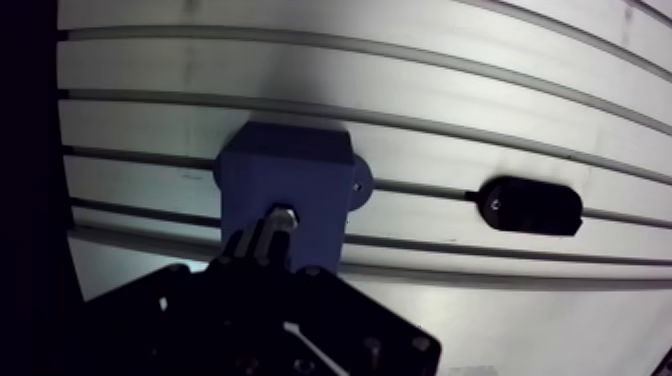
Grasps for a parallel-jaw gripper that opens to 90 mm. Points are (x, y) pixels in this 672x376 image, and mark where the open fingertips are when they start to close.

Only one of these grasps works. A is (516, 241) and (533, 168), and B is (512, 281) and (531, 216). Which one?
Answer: A

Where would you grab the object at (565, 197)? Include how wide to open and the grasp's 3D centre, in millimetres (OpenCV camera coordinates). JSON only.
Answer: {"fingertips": [[532, 245], [548, 161]], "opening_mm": 78, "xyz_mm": [175, 6, 286]}

